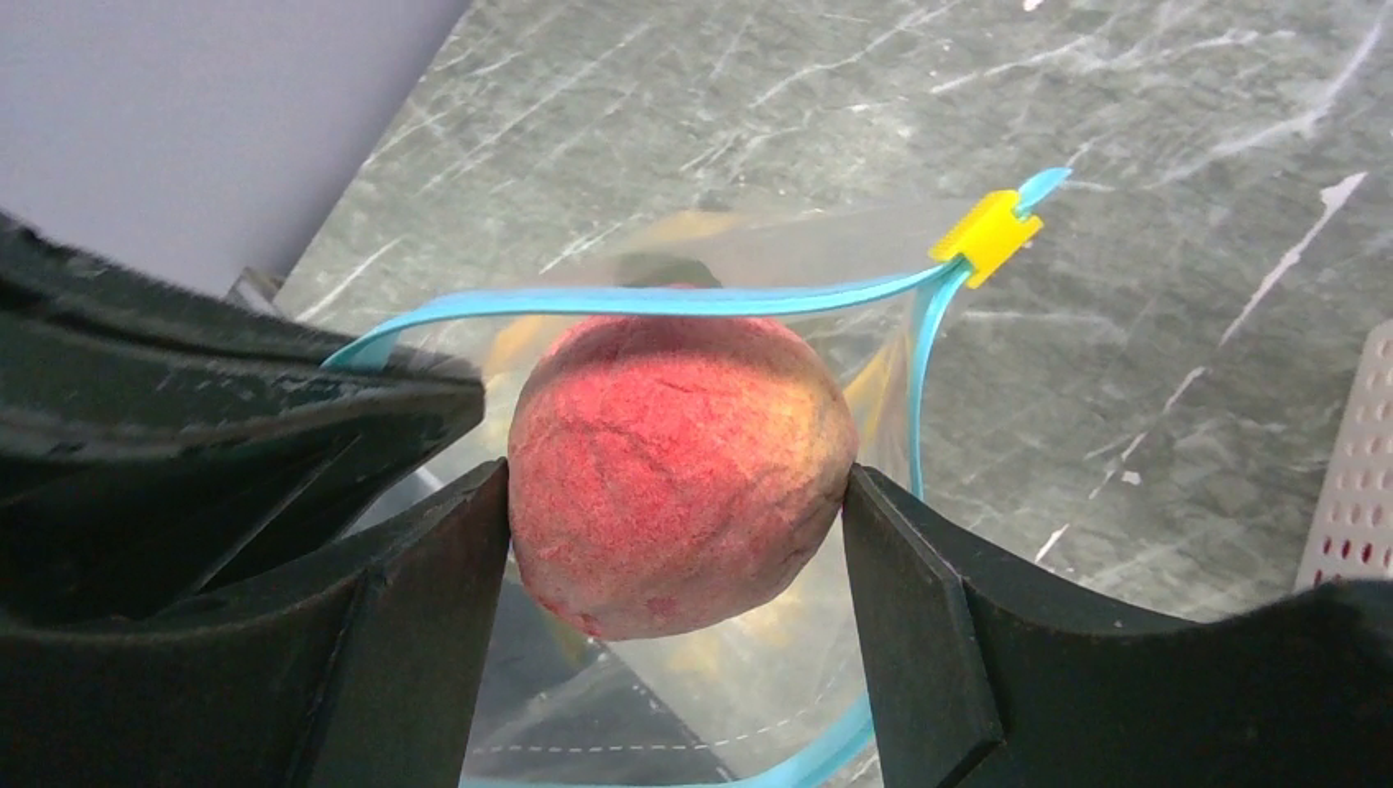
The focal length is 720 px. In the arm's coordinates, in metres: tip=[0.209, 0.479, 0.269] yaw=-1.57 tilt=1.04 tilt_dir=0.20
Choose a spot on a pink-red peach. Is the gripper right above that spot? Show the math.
Pink-red peach: at (684, 430)
Going straight down, the gripper lands at: (681, 480)
Offset right in the image ~ 0.011 m
Offset up in the image ~ 0.008 m
Image right, in the arm's axes = (cos(yaw), sin(yaw)) = (cos(-1.57), sin(-1.57)) = (0.001, -1.000)
Image up, in the arm's axes = (-sin(yaw), cos(yaw)) = (1.000, 0.001)
Move = offset right * image right + offset up * image up = 0.011 * (0.001, -1.000) + 0.008 * (1.000, 0.001) = (0.008, -0.011) m
Goal = tip + move = (0.209, 0.479) + (0.008, -0.011) = (0.217, 0.468) m
Distance to move = sqrt(0.008**2 + (-0.011)**2) = 0.014 m
Lined up (within 0.02 m)? 0.014 < 0.02, so yes
